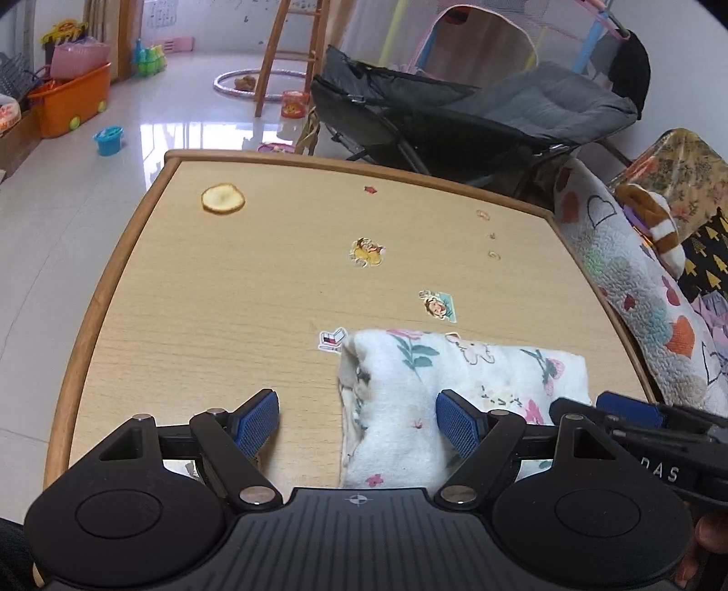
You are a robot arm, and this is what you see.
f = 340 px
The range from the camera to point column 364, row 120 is 58.0 cm.
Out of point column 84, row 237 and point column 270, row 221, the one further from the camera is point column 84, row 237.
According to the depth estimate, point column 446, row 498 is 6.2 cm from the camera.
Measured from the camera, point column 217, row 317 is 19.7 cm away.
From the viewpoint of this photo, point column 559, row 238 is 39.4 cm away.
